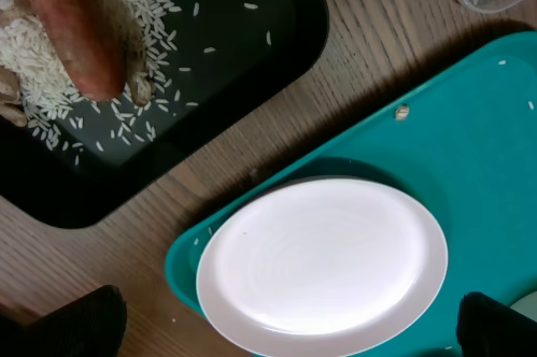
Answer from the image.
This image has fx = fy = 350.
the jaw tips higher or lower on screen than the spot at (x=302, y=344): Higher
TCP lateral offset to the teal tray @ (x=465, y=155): Right by 4.7 inches
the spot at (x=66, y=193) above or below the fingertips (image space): Above
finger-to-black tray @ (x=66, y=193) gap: 7.0 inches
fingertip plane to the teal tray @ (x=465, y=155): 6.0 inches
